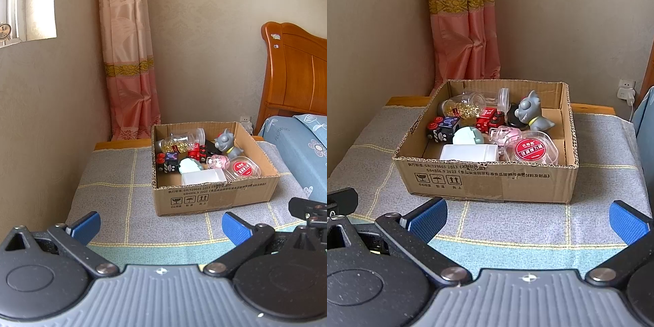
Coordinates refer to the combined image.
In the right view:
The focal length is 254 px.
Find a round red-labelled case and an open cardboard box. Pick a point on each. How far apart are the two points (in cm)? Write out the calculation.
Round red-labelled case: at (534, 149), depth ≈ 36.9 cm
Open cardboard box: at (490, 181), depth ≈ 32.9 cm
Difference in the image plane ≈ 7.2 cm
Depth difference = 36.9 − 32.9 = 4.0 cm
Total distance = √(difference in the image plane² + depth difference²) = √(7.2² + 4.0²) = 8.2 cm
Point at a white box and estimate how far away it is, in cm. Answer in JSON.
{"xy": [468, 152], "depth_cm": 35.9}
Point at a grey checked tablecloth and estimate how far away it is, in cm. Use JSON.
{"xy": [605, 181], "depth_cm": 40.2}
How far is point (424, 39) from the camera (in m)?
0.821
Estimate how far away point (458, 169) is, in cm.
31.9
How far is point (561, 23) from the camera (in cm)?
104.2
